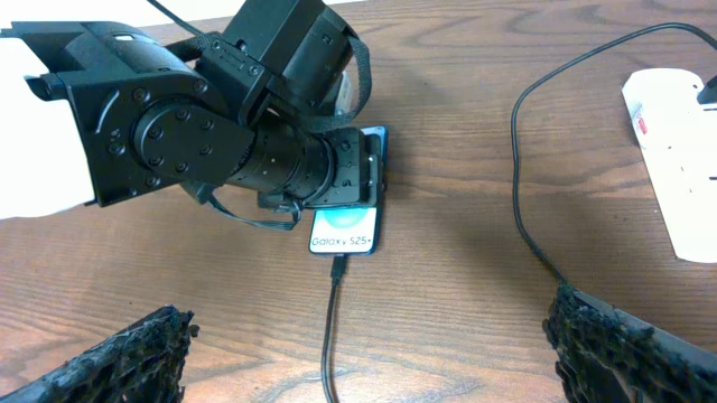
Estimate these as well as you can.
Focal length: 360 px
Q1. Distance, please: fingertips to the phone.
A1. ~29.0 cm

